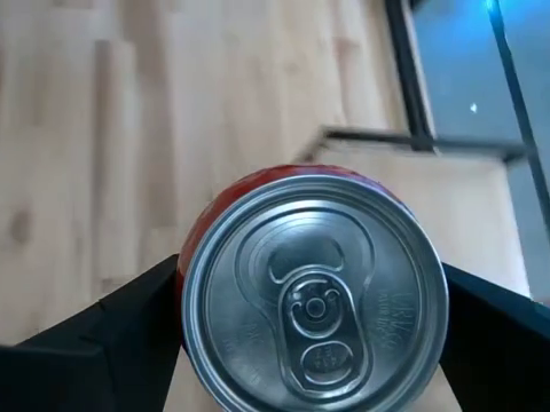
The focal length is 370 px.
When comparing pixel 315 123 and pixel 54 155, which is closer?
pixel 54 155

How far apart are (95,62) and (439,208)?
1.335 feet

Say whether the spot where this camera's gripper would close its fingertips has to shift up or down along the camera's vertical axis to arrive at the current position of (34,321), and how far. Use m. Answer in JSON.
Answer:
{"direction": "down", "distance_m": 0.092}

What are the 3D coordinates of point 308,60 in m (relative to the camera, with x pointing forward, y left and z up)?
(0.510, -0.046, 0.201)

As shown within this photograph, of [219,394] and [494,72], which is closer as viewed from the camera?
[219,394]

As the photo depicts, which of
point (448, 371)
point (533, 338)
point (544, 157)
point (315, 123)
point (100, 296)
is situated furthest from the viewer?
point (544, 157)

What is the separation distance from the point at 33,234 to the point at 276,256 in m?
0.379

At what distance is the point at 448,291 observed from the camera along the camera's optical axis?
83 mm

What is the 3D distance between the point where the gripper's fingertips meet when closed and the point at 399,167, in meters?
0.244

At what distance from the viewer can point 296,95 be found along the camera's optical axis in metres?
0.491

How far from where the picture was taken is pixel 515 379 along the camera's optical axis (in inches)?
2.66

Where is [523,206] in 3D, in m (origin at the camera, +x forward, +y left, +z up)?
(1.662, -1.120, -0.003)

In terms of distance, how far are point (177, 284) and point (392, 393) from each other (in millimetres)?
53

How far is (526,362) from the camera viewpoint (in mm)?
65

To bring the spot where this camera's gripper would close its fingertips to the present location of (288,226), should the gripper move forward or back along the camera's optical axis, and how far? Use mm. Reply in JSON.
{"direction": "back", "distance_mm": 28}

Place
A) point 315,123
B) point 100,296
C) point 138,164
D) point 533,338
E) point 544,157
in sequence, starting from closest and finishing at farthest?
point 533,338, point 100,296, point 138,164, point 315,123, point 544,157

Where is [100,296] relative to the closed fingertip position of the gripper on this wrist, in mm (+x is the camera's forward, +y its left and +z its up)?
(264, 187, -73)

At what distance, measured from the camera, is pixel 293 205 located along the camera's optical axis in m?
0.080

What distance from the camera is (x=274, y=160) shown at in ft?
1.508

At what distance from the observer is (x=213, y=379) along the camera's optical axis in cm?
7.8

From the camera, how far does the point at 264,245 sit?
8.0 cm

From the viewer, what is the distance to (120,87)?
0.431 meters

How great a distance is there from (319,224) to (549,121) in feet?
7.451

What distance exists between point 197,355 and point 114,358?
0.81 inches

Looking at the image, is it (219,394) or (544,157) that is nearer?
(219,394)

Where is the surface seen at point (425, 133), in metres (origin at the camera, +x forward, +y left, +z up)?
(0.513, -0.209, 0.101)

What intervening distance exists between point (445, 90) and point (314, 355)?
190.1 cm
